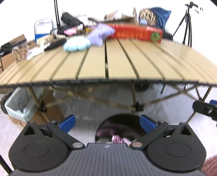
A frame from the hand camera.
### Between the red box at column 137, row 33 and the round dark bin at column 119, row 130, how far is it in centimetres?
48

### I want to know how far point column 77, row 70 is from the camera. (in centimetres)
21

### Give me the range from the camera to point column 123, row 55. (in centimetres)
28

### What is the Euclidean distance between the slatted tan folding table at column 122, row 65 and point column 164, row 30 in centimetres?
100

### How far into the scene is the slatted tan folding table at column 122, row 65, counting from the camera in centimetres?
23

